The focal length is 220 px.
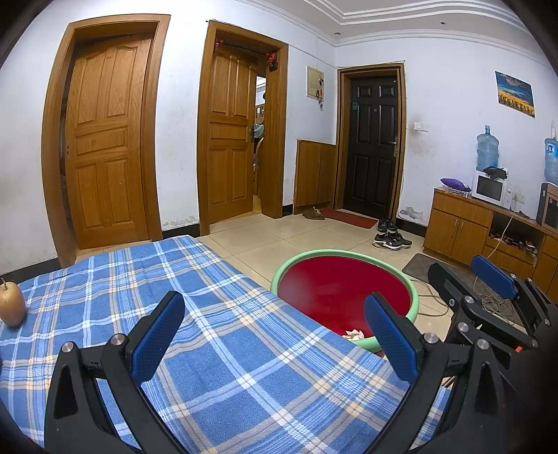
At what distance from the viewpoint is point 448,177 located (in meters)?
1.628

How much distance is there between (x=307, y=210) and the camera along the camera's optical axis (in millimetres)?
2679

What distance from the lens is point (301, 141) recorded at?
2.287m

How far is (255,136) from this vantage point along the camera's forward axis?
7.960 ft

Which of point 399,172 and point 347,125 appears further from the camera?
point 347,125

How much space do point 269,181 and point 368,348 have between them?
7.496 feet

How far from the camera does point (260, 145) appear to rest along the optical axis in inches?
98.28

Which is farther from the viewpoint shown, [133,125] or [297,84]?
[297,84]

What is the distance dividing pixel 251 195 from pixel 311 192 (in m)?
0.757

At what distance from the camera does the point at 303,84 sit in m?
2.052

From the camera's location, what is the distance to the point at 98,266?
0.291m

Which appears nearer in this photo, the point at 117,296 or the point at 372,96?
the point at 117,296

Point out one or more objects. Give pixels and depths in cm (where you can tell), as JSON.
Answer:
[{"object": "pear", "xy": [12, 303]}, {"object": "crumpled white scrap", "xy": [352, 334], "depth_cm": 43.8}, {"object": "plaid cloth", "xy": [223, 349], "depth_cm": 18.8}]

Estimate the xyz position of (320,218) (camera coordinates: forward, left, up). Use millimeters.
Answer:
(2434, -511, 149)

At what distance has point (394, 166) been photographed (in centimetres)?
223.2

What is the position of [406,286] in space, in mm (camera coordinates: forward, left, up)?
(308, -223, -95)

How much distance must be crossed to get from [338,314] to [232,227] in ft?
5.775

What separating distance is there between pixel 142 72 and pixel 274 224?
1.993 m
